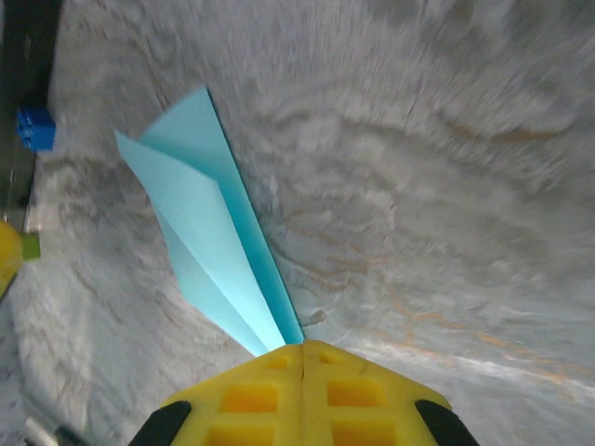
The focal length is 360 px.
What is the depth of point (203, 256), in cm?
20.5
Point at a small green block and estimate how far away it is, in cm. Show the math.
Position in the image: (32, 251)
Edges: (30, 233), (31, 259)
Span in pixels = √((31 - 30)² + (259 - 233)²) = 26 px
Physical span ≈ 3.3 cm
Distance = focal length · physical span / span in pixels = 360 · 3.3 / 26 = 45.7 cm
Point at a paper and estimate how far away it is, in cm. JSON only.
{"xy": [218, 228], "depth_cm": 19.2}
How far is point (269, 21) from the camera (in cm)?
17.6
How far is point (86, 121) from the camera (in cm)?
32.0
